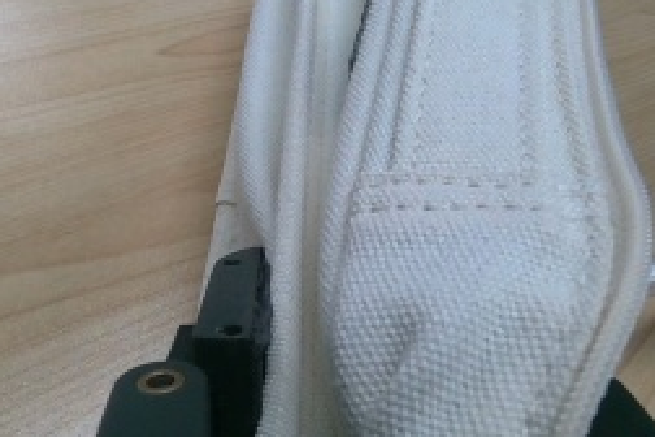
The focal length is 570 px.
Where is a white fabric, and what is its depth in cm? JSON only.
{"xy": [432, 185], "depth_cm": 8.0}
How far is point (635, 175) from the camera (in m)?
0.077
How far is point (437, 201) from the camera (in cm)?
7.9
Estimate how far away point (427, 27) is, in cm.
9.2
